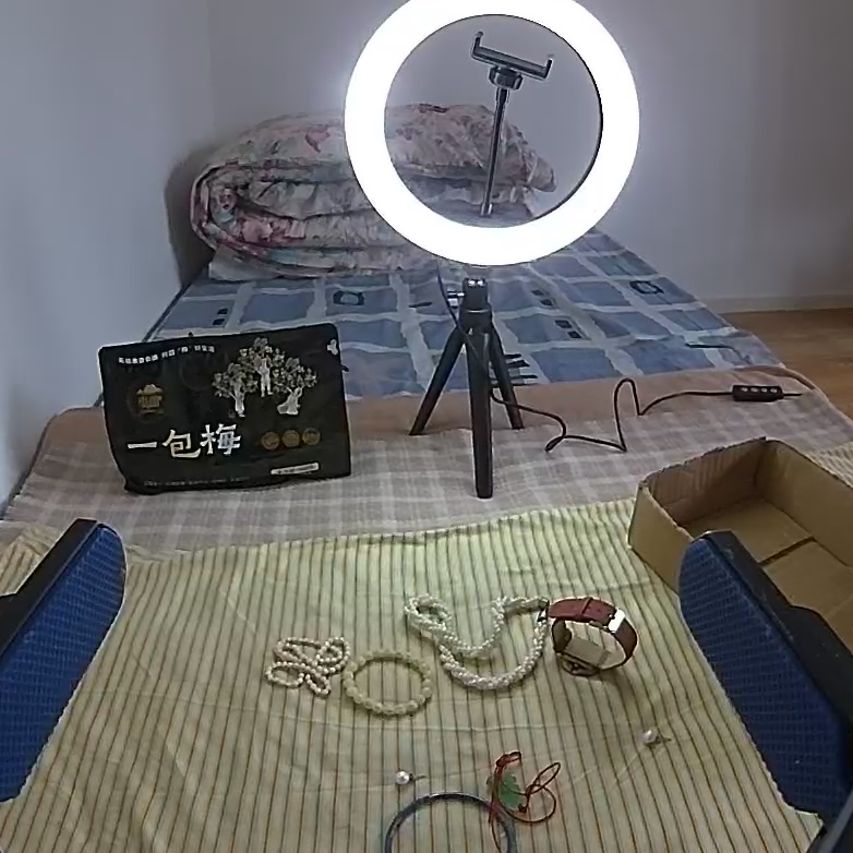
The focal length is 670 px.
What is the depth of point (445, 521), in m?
0.576
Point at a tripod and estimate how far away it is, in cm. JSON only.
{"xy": [480, 346], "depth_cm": 63.6}
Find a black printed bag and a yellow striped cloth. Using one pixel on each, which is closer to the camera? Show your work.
Black printed bag: pixel (223, 409), depth ≈ 62.1 cm
Yellow striped cloth: pixel (196, 841), depth ≈ 28.7 cm
Depths: 28.7 < 62.1
Closer: yellow striped cloth
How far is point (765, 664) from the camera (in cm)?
7.5
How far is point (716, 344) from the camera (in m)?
0.967
